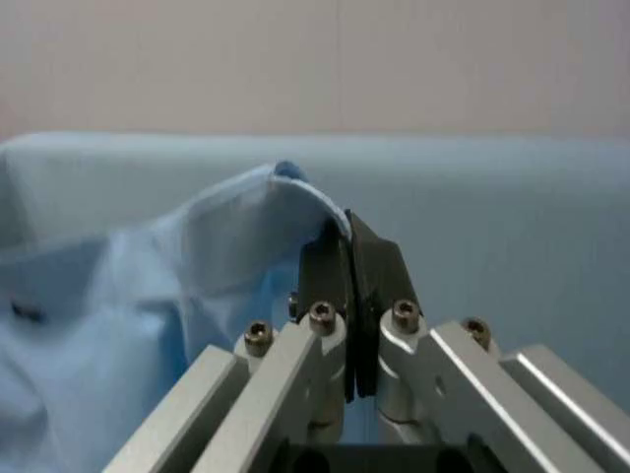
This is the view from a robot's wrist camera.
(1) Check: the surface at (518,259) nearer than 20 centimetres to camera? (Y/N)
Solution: N
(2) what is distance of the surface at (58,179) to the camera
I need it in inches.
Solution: 39.1 inches
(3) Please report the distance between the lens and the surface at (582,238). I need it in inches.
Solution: 16.5 inches
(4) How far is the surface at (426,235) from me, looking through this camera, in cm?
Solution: 50.8 centimetres
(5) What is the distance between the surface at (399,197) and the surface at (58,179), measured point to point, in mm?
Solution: 1058 millimetres
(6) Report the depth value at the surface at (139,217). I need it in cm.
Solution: 85.4 centimetres
